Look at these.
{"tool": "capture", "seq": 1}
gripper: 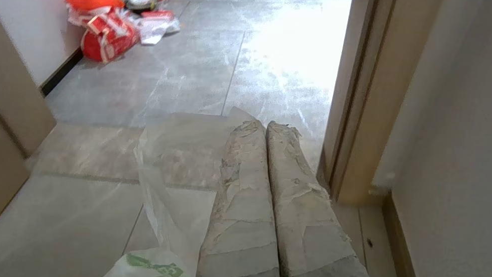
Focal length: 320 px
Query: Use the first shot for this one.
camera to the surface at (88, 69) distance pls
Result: 149 centimetres.
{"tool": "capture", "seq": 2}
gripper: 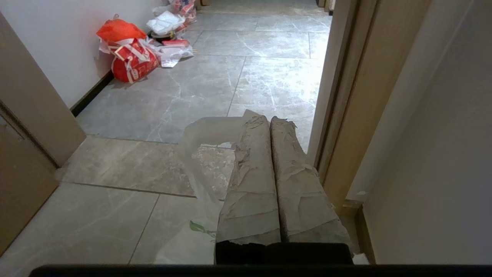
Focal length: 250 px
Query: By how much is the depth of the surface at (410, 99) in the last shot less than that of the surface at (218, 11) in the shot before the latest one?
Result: 144 centimetres.
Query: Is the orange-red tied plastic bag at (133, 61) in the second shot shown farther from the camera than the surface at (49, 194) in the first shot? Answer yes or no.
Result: Yes.
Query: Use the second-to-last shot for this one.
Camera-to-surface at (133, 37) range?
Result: 162 centimetres.
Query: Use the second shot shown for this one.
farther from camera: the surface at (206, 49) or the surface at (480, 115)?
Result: The surface at (206, 49).
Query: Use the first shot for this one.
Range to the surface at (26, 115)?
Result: 105 centimetres.
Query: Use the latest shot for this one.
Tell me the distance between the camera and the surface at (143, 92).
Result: 137 centimetres.
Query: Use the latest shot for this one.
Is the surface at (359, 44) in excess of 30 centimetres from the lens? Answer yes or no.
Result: Yes.
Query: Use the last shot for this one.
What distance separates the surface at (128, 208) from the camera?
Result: 87 centimetres.
